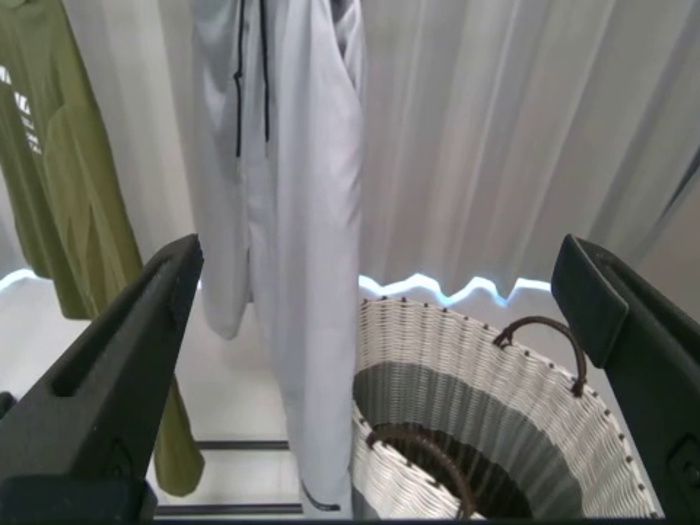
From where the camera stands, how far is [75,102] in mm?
365

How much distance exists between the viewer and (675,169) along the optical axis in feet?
4.591

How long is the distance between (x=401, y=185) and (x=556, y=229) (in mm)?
526

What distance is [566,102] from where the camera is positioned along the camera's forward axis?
1.208 meters

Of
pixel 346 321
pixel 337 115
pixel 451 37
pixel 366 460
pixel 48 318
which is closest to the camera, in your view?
pixel 337 115

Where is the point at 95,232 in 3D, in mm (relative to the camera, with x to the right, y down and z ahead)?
(-244, -29, 446)

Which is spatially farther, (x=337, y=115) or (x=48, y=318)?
(x=48, y=318)

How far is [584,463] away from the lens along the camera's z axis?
0.706 meters

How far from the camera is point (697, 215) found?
1216 millimetres

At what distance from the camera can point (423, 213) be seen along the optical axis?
140.4 centimetres

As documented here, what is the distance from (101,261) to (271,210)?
0.612 ft

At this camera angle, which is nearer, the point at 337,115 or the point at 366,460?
the point at 337,115

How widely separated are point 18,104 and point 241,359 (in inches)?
34.39

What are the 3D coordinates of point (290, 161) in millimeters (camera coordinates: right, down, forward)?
(-55, -94, 435)

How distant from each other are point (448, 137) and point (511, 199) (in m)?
0.275

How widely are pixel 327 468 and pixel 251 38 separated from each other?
0.495 metres

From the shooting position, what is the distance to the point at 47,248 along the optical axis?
0.631m

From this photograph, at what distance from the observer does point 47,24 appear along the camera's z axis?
34.7 cm

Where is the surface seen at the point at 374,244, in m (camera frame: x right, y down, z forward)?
(0.074, -0.056, 1.442)

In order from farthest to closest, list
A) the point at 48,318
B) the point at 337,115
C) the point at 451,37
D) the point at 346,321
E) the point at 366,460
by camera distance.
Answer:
the point at 48,318 > the point at 451,37 > the point at 366,460 > the point at 346,321 > the point at 337,115

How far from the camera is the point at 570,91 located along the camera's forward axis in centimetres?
119.0

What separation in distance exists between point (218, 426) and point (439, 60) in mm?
1024

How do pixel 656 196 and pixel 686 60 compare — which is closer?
pixel 686 60
